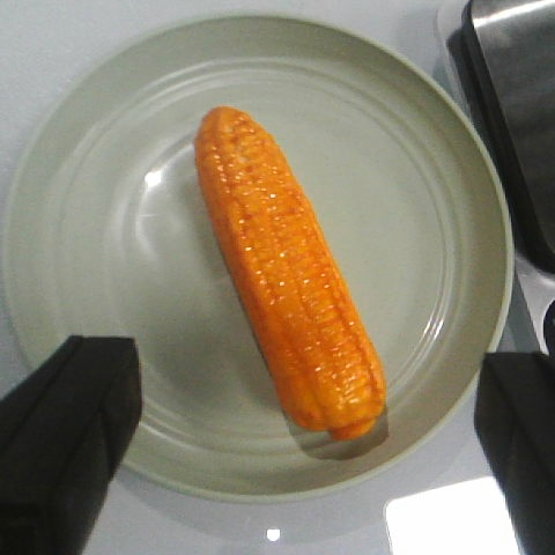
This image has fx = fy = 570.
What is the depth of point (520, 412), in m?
0.087
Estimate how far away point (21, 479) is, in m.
0.070
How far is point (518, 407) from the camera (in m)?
0.088
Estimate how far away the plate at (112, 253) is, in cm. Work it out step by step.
True size ≈ 19.1 cm
Edges: (92, 73), (431, 433)
Size in pixels = sqrt((431 - 92)^2 + (433 - 73)^2) = 494 px
Distance from the camera = focal length * true size / size in pixels = 570 * 19.1 / 494 = 22.0 cm
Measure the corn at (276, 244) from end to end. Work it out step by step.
True size ≈ 13.2 cm
Edges: (224, 107), (351, 437)
Size in pixels = sqrt((351 - 224)^2 + (437 - 107)^2) = 354 px
